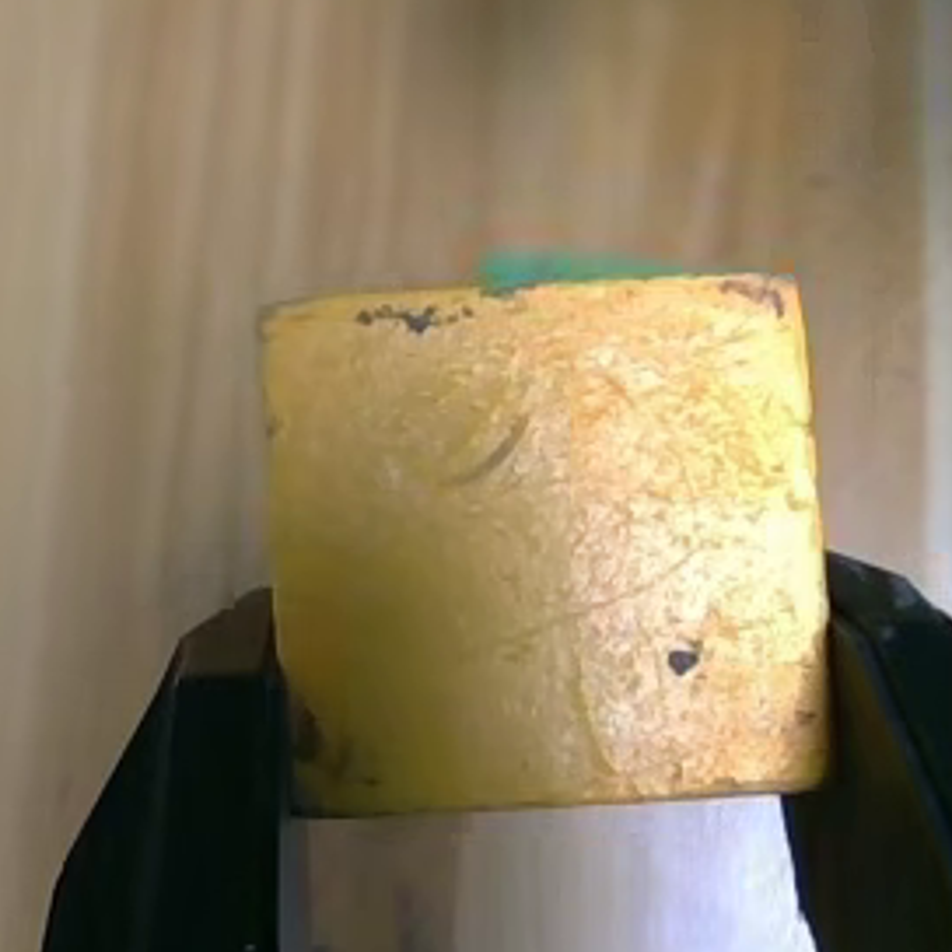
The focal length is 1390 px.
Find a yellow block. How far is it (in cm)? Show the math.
Position in the image: (544, 516)
Opposite edges: (275, 559), (820, 529)
Apparent size = √((820 − 275)² + (559 − 529)²) = 546 px
Actual size ≈ 4.2 cm
Depth = focal length × actual size / apparent size = 1390 × 4.2 / 546 = 10.7 cm
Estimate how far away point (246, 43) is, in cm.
26.7
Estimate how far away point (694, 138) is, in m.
0.26
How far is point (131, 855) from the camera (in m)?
0.09
